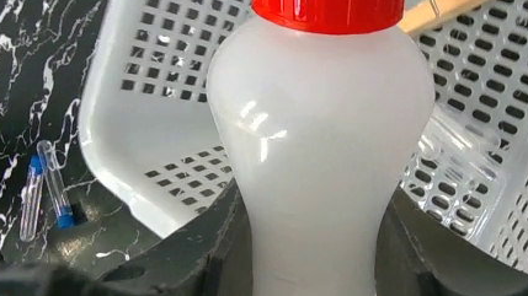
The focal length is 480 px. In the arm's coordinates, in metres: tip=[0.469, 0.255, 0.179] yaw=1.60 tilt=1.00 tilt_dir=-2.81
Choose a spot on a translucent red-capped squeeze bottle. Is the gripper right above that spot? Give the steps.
Translucent red-capped squeeze bottle: pixel (316, 162)
Spot straight below the gripper: (428, 164)
Error right in the picture: about 0.024 m (measured parallel to the ground, though from here the point appears left of the landing spot)
Error up in the picture: about 0.006 m
Picture right, in the arm's axes = (cos(yaw), sin(yaw)) = (cos(1.60), sin(1.60)) = (-0.029, 1.000)
Picture up, in the arm's axes = (-sin(yaw), cos(yaw)) = (-1.000, -0.029)
Move = error right * picture right + error up * picture up = 0.024 * (-0.029, 1.000) + 0.006 * (-1.000, -0.029) = (-0.007, 0.024) m
New position = tip + move = (0.469, 0.255) + (-0.007, 0.024) = (0.462, 0.279) m
Distance to move = sqrt((-0.007)^2 + 0.024^2) = 0.025 m
Lined up (within 0.02 m)? 0.025 >= 0.02, so no
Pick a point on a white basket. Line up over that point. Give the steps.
White basket: pixel (145, 151)
Spot straight below the gripper: (428, 164)
Error right in the picture: about -0.154 m
Error up in the picture: about 0.008 m
Picture right, in the arm's axes = (cos(yaw), sin(yaw)) = (cos(1.60), sin(1.60)) = (-0.029, 1.000)
Picture up, in the arm's axes = (-sin(yaw), cos(yaw)) = (-1.000, -0.029)
Move = error right * picture right + error up * picture up = -0.154 * (-0.029, 1.000) + 0.008 * (-1.000, -0.029) = (-0.004, -0.154) m
New position = tip + move = (0.469, 0.255) + (-0.004, -0.154) = (0.465, 0.101) m
Distance to move = sqrt((-0.004)^2 + (-0.154)^2) = 0.154 m
Lined up to begin with (within 0.02 m)? 0.154 >= 0.02, so no
